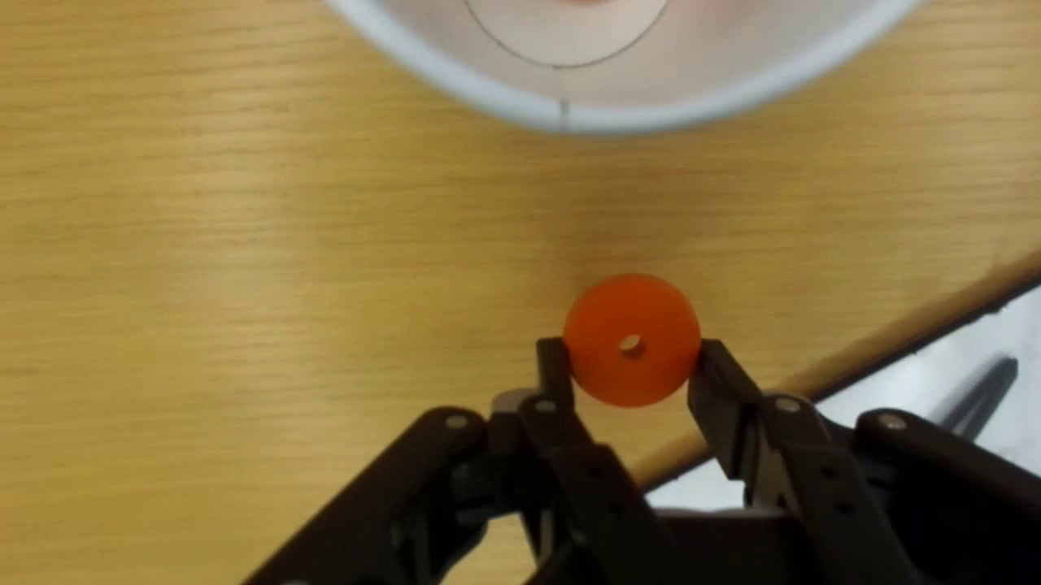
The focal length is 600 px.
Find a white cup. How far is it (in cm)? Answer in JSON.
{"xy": [572, 66], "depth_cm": 16.4}
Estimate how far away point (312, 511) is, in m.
0.212
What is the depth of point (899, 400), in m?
0.190
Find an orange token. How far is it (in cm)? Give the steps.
Pixel: (630, 326)
Edges: (614, 276), (651, 403)
Apparent span = sqrt((651 - 614)**2 + (403 - 276)**2) = 132 px
Actual span ~ 3.5 cm
Depth = focal length * actual span / apparent span = 600 * 3.5 / 132 = 15.9 cm
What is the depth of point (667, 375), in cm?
15.9
